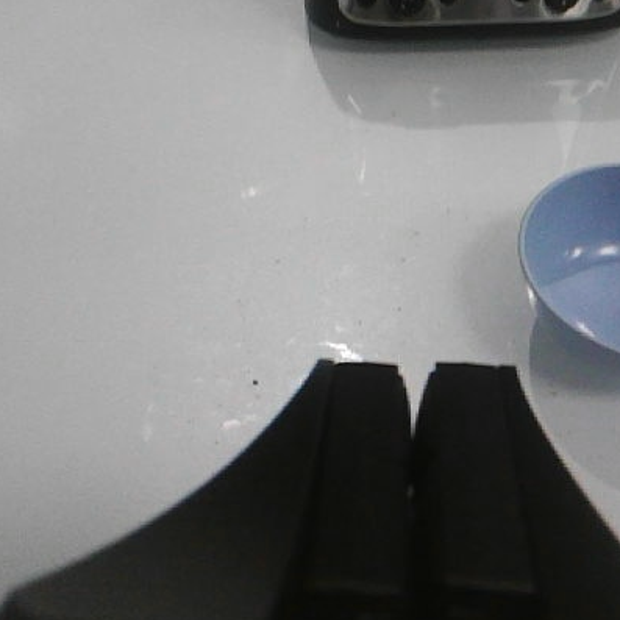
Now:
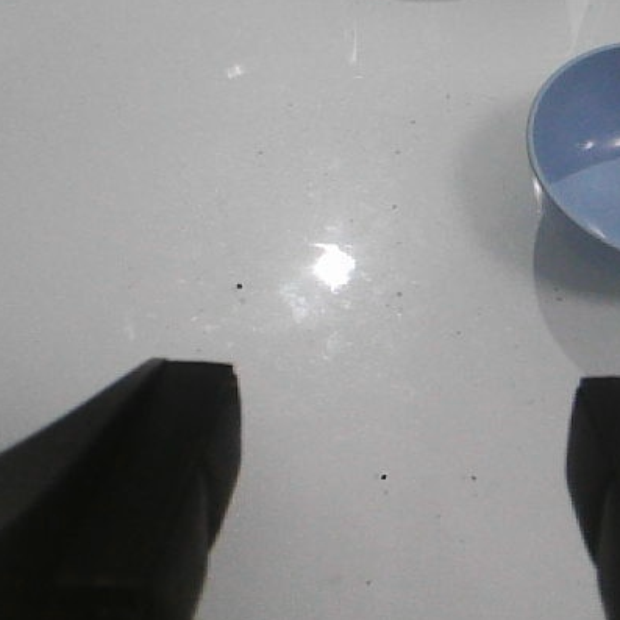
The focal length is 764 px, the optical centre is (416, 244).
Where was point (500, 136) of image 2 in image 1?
[496, 246]
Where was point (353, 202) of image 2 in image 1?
[361, 305]
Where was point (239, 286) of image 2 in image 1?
[255, 383]
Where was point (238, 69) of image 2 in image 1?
[257, 189]
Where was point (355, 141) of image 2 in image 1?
[363, 250]
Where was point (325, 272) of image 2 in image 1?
hidden
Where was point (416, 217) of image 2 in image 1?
[419, 319]
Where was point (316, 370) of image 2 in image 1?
hidden
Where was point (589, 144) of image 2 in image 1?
[576, 252]
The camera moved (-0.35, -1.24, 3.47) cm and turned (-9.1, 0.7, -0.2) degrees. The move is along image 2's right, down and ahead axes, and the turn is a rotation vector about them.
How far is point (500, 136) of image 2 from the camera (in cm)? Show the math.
Match in image 1: (496, 246)
Lens distortion: small
Corrected for the turn = (496, 246) rotated by (9.1, -0.7, 0.2) degrees = (488, 124)
Disparity in x = 488 - 500 = -12 px
Pixels from centre = 488 - 416 = 72 px
Depth = (focal length · move right - pixels from centre · move ahead) / disparity = (764 · (-0.35) - 72 · 3.47) / (-12) = (-267.4 - 249.84) / (-12) = -517.24 / (-12) = 43.1 cm
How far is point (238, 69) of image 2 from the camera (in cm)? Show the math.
Match in image 1: (257, 189)
Lens distortion: small
Corrected for the turn = (257, 189) rotated by (9.1, -0.7, 0.2) degrees = (244, 64)
Disparity in x = 244 - 238 = 6 px, too small to triangulate
Depth by eye ≈ 44.9 cm
